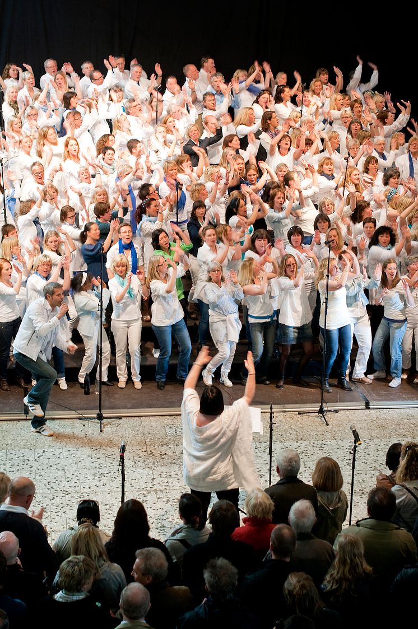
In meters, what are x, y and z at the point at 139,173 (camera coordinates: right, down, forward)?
(-0.85, -1.72, 9.84)

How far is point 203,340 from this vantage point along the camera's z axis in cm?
927

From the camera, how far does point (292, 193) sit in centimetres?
961

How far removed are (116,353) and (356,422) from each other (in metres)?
2.67

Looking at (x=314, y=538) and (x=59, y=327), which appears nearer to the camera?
(x=314, y=538)

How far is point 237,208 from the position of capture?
31.4ft

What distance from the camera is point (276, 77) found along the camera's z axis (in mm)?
13656

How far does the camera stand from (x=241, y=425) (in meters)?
5.48

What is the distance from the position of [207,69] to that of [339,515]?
915cm

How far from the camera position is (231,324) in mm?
8719

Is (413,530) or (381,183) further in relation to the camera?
(381,183)

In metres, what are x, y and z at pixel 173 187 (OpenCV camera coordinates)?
(-0.43, -1.54, 9.77)

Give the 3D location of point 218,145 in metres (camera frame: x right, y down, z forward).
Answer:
(0.14, -2.39, 11.34)

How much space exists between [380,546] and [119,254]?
4.91 m

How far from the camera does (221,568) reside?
13.0 ft

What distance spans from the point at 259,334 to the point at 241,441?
11.4 ft

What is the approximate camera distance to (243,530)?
4891mm

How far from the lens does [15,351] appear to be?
298 inches

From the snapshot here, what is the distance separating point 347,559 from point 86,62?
403 inches

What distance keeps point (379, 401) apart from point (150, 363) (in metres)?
2.58

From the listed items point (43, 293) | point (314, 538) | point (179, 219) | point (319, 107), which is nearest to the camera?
point (314, 538)

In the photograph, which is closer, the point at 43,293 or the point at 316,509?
the point at 316,509

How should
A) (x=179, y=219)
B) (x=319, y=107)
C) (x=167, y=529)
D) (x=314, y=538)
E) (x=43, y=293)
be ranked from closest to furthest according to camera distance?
(x=314, y=538) → (x=167, y=529) → (x=43, y=293) → (x=179, y=219) → (x=319, y=107)
